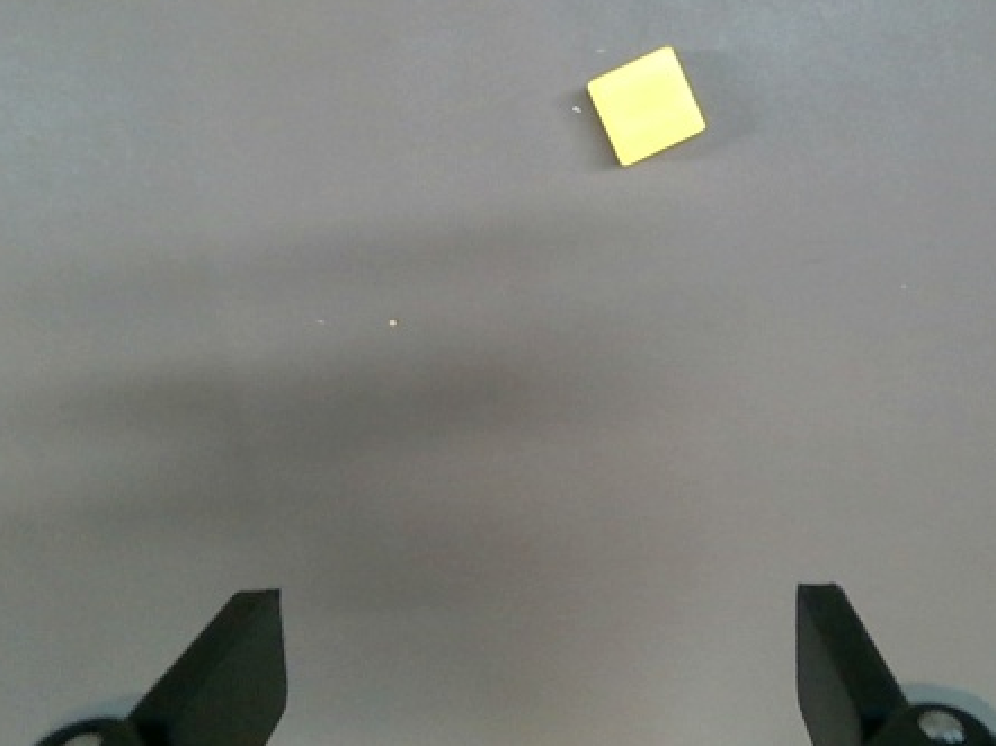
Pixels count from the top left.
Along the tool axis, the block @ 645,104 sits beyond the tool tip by 12.4 inches.
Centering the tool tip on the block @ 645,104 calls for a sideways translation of 1.5 inches to the right.
